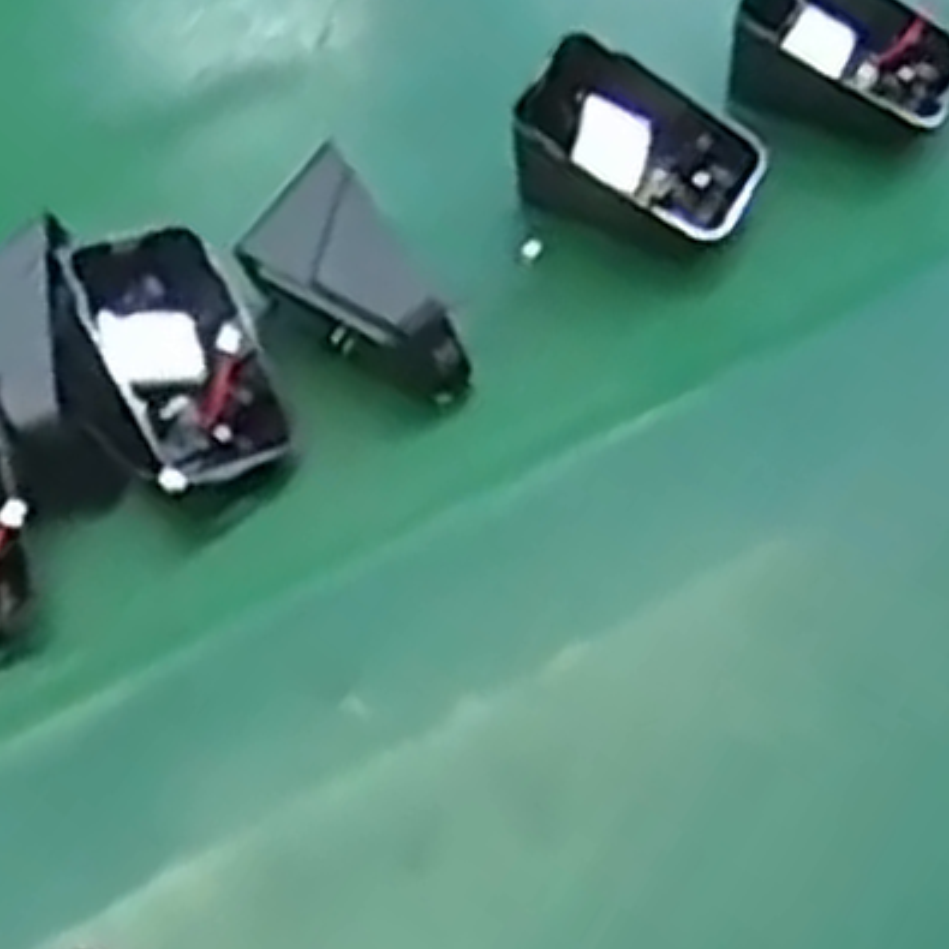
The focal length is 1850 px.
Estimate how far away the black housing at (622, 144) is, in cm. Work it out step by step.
Endpoints: (516, 100), (747, 217)
Physical span ~ 7.4 cm
Span in the image = sqrt((747 - 516)**2 + (217 - 100)**2) = 259 px
Depth = focal length * physical span / span in the image = 1850 * 7.4 / 259 = 52.9 cm
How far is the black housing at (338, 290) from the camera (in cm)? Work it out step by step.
Endpoints: (291, 178), (444, 406)
Physical span ~ 7.4 cm
Span in the image = sqrt((444 - 291)**2 + (406 - 178)**2) = 275 px
Depth = focal length * physical span / span in the image = 1850 * 7.4 / 275 = 49.8 cm
